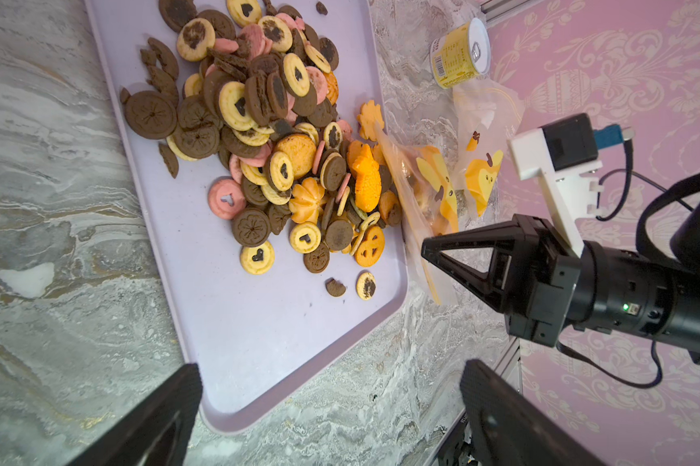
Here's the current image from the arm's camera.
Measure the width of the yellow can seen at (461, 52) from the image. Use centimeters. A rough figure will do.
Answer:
9 cm
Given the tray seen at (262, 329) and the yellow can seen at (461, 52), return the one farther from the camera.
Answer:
the yellow can
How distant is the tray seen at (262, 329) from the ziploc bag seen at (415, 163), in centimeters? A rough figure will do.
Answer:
24 cm
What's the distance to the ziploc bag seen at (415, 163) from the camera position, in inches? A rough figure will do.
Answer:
13 in
